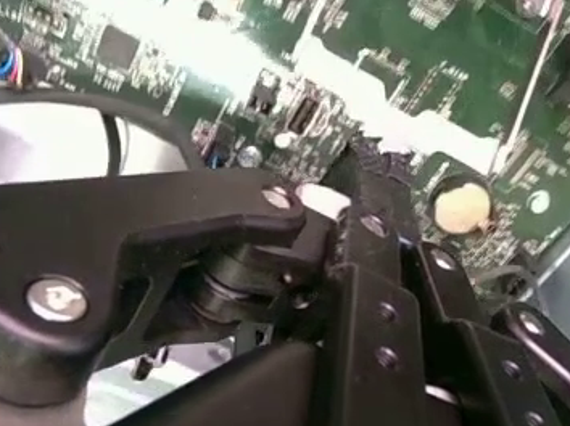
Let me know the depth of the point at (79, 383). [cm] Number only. 7.1
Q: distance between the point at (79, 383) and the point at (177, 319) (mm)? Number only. 36
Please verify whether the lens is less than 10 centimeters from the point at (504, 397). yes
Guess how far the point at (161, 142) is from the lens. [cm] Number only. 23.0
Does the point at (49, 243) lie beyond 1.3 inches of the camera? yes
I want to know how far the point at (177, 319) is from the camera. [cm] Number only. 10.7
